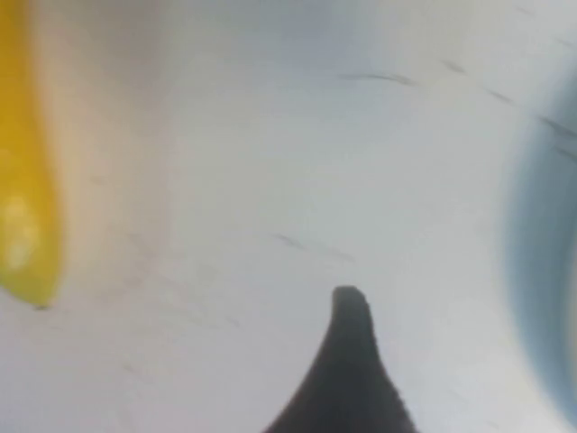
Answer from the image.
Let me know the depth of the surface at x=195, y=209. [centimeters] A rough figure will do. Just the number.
21
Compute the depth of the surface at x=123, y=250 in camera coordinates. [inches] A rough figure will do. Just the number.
9
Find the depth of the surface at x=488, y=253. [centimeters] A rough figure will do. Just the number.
21
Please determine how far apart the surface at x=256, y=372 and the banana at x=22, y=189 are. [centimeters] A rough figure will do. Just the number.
11
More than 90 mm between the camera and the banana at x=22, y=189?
Yes.
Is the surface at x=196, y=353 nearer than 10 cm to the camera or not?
No.
